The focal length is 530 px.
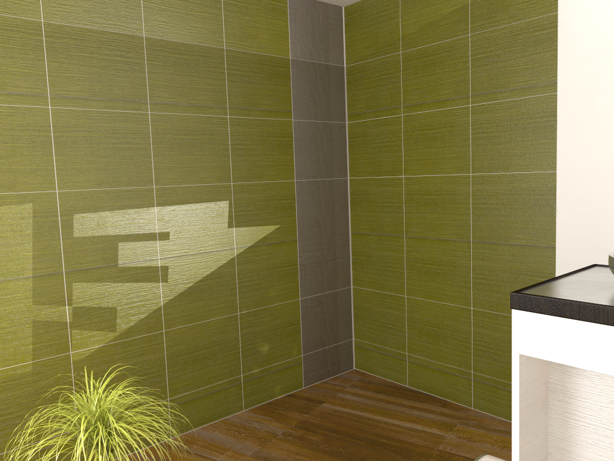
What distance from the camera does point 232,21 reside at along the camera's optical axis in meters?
3.30

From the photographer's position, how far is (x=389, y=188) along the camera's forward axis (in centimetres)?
376

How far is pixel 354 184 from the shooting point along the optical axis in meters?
4.01

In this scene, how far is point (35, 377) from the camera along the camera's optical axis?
8.72 feet

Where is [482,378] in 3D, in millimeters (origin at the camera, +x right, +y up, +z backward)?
(1102, -926, -3331)

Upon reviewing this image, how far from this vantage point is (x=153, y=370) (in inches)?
121

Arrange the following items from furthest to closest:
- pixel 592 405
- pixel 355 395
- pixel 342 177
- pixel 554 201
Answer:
pixel 342 177
pixel 355 395
pixel 554 201
pixel 592 405

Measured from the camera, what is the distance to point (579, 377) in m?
1.75

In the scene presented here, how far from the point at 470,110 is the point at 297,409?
2193 mm

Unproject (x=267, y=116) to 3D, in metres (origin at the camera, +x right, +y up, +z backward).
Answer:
(-0.26, 0.75, -3.51)

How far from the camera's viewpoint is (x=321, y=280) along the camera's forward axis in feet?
12.8

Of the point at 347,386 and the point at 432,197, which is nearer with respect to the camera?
the point at 432,197

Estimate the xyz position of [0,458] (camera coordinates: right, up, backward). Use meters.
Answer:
(-1.48, -1.10, -2.58)

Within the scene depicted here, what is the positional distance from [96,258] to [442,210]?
2.11m

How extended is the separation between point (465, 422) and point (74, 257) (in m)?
2.45

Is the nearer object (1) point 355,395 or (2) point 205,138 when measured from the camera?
(2) point 205,138

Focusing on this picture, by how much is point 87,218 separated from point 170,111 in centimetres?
77

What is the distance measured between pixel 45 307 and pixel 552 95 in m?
2.86

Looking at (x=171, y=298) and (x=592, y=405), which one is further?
(x=171, y=298)

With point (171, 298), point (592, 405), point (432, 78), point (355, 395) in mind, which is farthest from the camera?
point (355, 395)

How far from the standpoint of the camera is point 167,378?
3.14m

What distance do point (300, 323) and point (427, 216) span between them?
3.83 ft

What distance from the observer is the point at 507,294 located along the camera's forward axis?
315 centimetres
